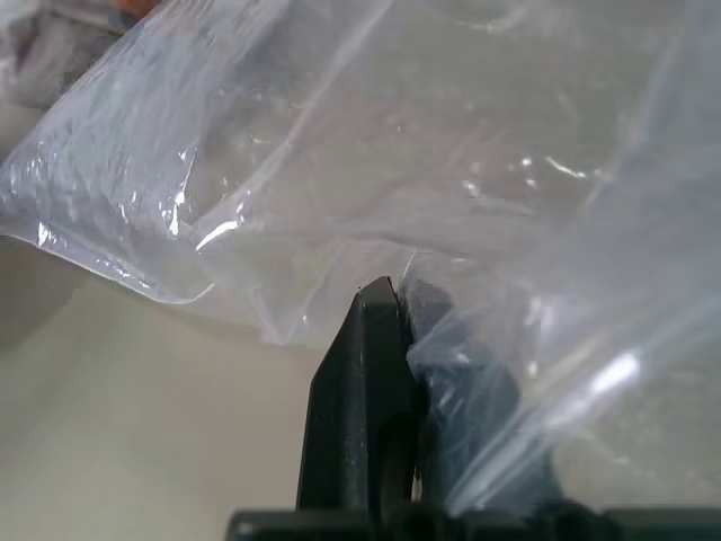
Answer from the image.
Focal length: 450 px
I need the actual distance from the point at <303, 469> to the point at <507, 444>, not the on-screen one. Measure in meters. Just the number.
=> 0.041
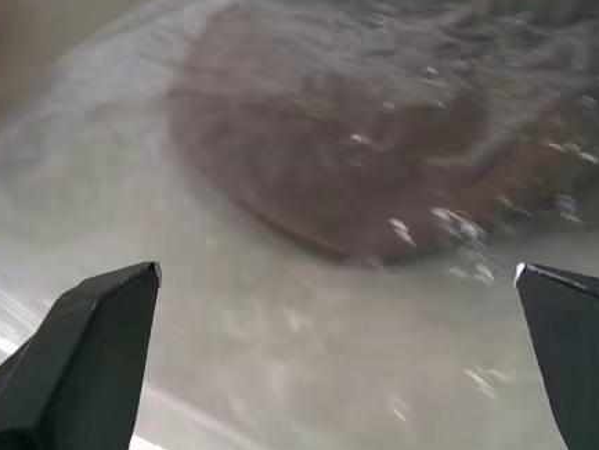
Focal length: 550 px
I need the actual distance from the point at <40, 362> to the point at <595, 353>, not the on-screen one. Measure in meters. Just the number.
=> 0.076
